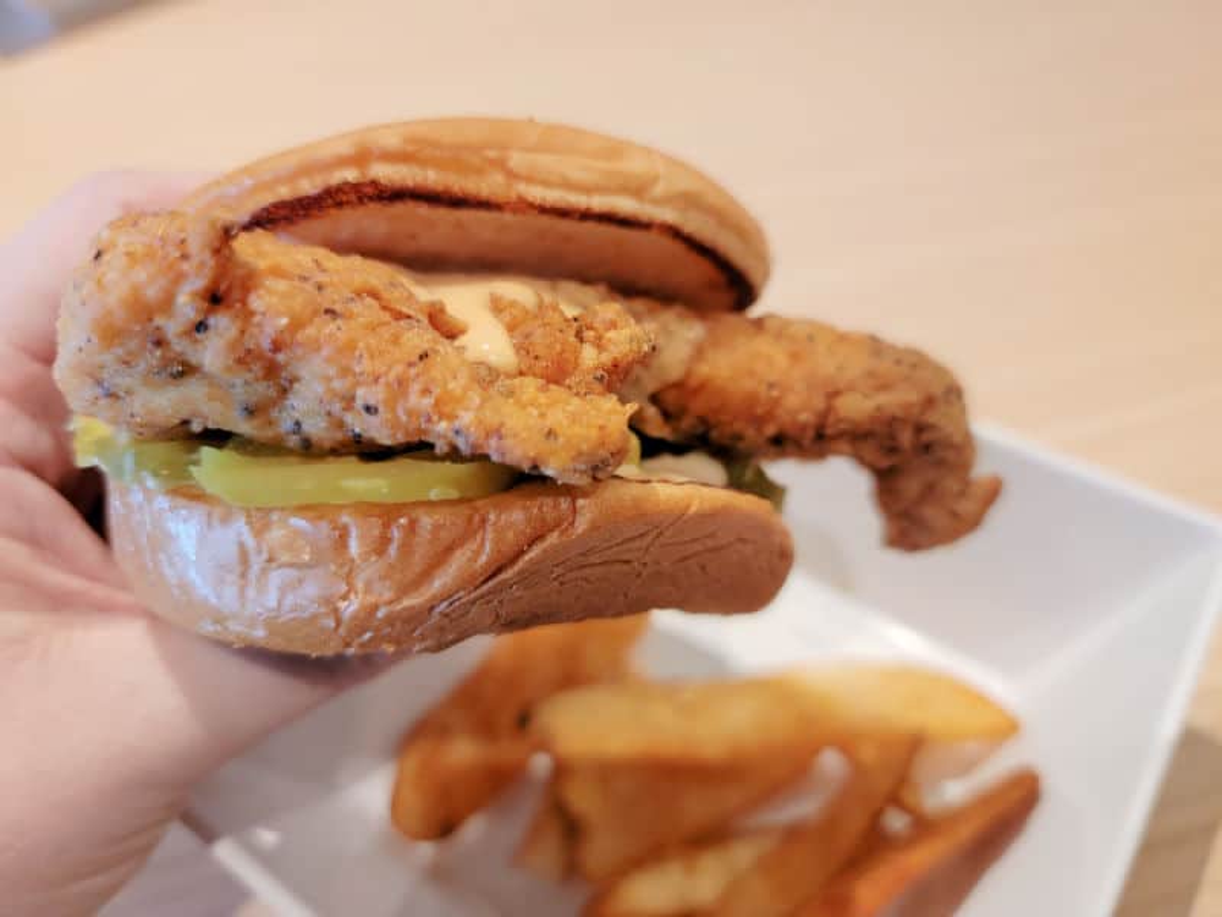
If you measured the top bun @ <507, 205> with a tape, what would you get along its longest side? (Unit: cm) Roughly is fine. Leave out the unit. 9
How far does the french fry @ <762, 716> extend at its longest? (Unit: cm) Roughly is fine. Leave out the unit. 10
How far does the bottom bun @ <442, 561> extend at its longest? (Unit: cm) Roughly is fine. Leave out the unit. 10
